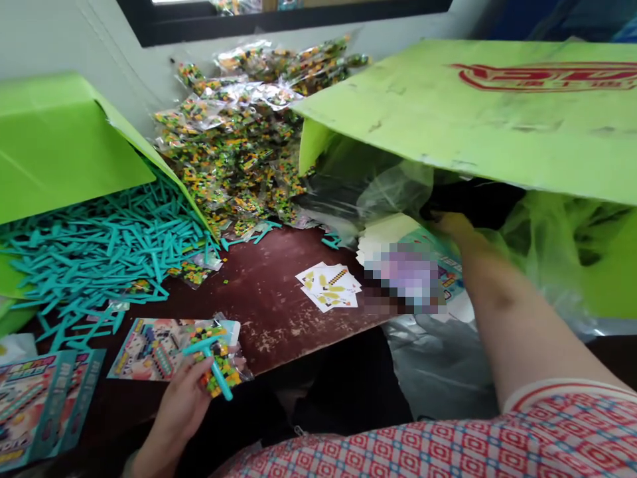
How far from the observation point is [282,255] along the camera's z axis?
57.5cm

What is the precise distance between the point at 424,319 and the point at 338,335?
26.3cm

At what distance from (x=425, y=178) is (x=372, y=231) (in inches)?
7.67

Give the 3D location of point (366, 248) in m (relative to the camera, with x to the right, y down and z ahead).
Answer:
(0.111, 0.031, 0.531)

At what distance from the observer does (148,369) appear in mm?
354

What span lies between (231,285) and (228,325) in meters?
0.131

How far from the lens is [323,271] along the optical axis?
0.543 m

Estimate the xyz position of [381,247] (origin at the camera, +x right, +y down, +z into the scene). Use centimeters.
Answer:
(14.6, 2.7, 52.9)

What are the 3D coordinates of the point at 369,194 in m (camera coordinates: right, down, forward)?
(0.127, -0.150, 0.562)

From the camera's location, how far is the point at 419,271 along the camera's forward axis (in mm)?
505

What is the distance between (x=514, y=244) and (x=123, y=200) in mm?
981

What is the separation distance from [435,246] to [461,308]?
17.6 centimetres

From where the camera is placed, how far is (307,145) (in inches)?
18.12

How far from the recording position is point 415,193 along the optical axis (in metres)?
0.553

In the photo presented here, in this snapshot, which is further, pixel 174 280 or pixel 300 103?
pixel 174 280

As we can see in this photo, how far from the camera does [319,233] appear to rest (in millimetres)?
635

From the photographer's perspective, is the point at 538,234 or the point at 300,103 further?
the point at 538,234

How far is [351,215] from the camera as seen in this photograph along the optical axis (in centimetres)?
60.0

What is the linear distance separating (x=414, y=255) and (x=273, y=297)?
13.86 inches

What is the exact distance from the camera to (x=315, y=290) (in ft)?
1.678
